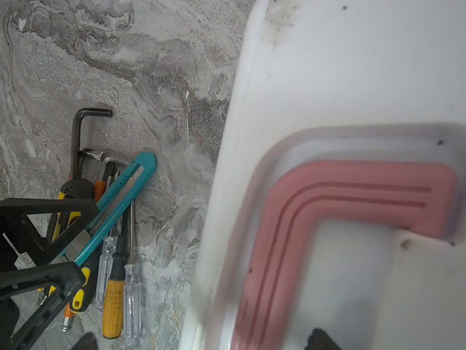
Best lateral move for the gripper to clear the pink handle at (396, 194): left.
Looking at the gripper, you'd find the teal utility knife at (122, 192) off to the left in this shot.
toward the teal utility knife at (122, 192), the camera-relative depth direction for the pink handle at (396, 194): farther
